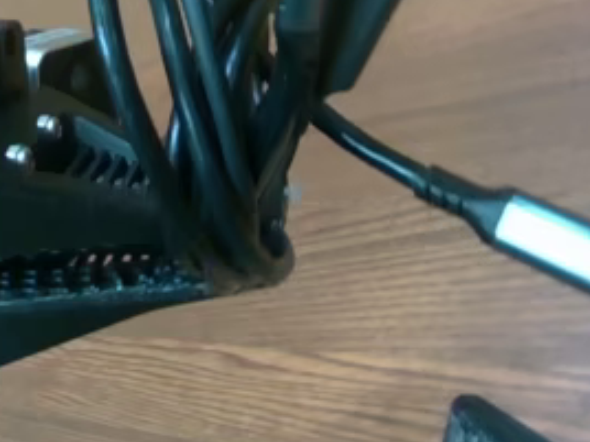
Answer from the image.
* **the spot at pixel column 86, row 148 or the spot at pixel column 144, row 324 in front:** the spot at pixel column 86, row 148
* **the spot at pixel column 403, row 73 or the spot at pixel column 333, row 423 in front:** the spot at pixel column 333, row 423
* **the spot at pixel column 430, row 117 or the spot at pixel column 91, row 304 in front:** the spot at pixel column 91, row 304
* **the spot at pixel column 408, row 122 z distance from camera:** 58.3 cm
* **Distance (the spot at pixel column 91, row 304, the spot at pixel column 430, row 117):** 45.3 cm
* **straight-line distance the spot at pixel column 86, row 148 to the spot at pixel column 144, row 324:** 43.1 cm
